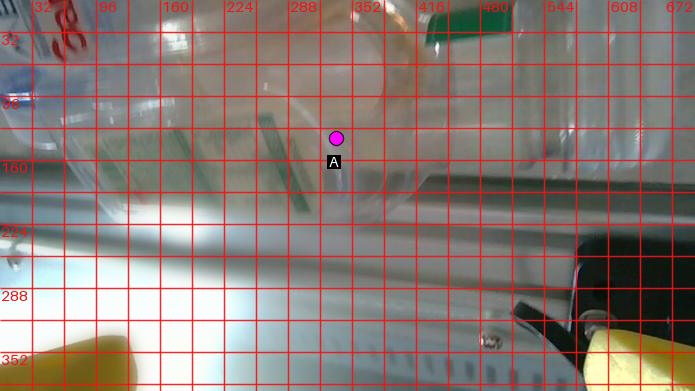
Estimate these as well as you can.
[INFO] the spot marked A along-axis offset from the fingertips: 2.8 cm
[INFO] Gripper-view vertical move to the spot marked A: Up
